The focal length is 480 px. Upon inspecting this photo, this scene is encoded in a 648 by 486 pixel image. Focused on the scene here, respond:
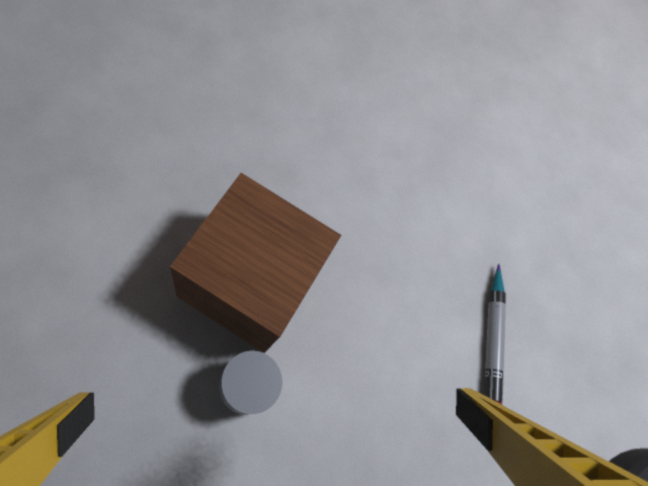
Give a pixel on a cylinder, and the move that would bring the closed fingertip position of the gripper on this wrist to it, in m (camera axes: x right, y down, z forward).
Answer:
[250,383], offset (-0.019, 0.017, 0.076)

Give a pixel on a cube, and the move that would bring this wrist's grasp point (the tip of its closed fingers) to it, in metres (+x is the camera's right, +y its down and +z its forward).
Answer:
[252, 262], offset (-0.018, -0.037, 0.072)

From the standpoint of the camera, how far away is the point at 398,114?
0.325 meters

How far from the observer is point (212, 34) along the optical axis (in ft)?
1.026

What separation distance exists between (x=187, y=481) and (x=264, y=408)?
0.057 meters

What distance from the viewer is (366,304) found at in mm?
274

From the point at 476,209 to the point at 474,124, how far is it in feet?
0.213

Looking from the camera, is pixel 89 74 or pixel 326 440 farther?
pixel 89 74

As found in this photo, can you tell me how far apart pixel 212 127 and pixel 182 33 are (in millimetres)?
73

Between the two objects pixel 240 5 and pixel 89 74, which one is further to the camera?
pixel 240 5

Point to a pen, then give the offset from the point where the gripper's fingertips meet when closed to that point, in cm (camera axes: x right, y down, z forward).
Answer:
(495,340), offset (10.9, 0.9, 14.0)

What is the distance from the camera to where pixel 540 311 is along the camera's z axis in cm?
29.9

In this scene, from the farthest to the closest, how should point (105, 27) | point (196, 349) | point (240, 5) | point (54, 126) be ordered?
point (240, 5) > point (105, 27) > point (54, 126) > point (196, 349)

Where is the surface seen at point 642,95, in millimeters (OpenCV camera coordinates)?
(241, -112, 385)

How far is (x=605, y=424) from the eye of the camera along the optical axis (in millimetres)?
284

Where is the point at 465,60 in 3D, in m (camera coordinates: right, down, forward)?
(0.102, -0.133, 0.356)

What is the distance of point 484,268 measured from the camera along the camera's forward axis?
30.0 centimetres

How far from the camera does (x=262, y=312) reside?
0.202 meters

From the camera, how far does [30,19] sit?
0.285 metres
